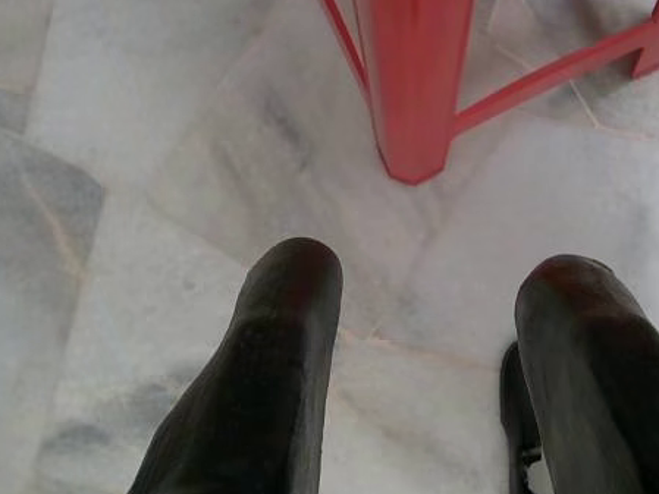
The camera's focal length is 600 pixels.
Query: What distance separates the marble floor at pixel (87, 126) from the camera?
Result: ~74.2 cm
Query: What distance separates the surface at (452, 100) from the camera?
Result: ~46.6 cm
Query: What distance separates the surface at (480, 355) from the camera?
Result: ~62.7 cm
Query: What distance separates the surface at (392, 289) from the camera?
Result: ~65.1 cm
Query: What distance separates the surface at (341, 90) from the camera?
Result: ~67.7 cm
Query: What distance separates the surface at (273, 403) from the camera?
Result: ~6.4 cm
